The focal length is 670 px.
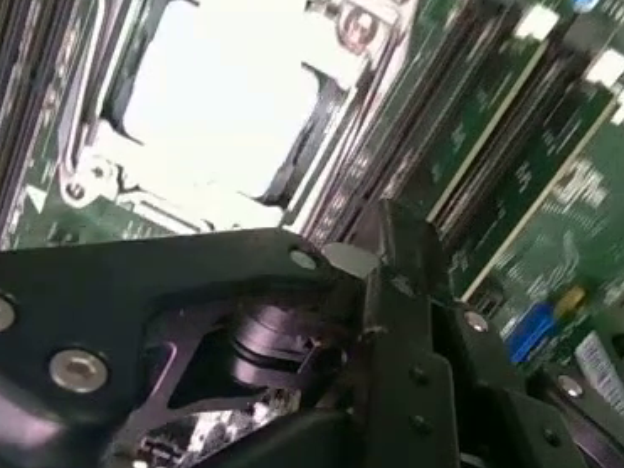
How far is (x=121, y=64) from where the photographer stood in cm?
17.9

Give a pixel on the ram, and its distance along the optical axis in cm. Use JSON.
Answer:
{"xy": [544, 172], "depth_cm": 15.9}

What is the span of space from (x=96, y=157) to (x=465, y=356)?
12.3cm

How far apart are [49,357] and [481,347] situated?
77 millimetres

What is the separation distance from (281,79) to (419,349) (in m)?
0.096

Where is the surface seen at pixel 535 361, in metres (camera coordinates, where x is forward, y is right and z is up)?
(0.194, 0.067, -0.038)

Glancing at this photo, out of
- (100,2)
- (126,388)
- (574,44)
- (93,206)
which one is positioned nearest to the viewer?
(126,388)

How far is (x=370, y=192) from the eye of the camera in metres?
0.192

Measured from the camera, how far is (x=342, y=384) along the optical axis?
0.102 m

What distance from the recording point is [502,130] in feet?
0.584

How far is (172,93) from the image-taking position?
0.179m

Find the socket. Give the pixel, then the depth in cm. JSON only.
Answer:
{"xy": [229, 86], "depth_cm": 17.7}

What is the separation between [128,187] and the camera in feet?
0.646

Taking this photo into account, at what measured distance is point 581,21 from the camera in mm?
152

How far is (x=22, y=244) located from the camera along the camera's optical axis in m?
0.212

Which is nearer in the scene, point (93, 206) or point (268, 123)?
point (268, 123)

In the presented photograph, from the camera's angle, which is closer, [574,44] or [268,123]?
[574,44]

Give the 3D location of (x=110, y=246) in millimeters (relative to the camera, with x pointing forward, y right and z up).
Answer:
(96, -29, -2)
